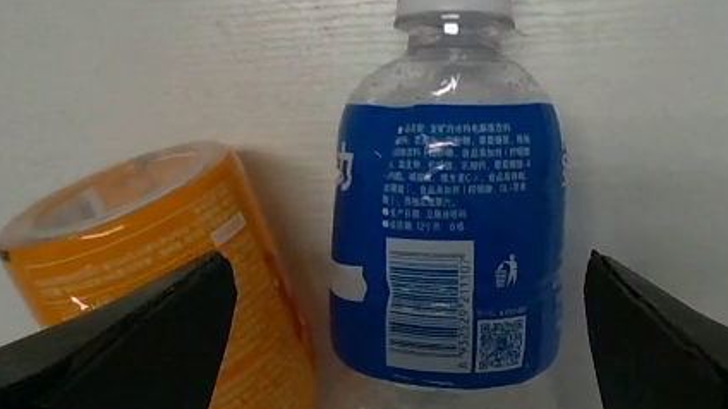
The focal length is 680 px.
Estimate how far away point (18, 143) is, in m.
0.225
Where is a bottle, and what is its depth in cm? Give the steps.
Location: (445, 294)
Endpoints: (333, 262), (558, 269)
Apparent size = sqrt((558 - 333)**2 + (269 - 262)**2) = 225 px
Physical size ~ 5.6 cm
Depth = focal length * physical size / apparent size = 680 * 5.6 / 225 = 16.9 cm
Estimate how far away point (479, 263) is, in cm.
15.7
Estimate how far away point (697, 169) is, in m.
0.214
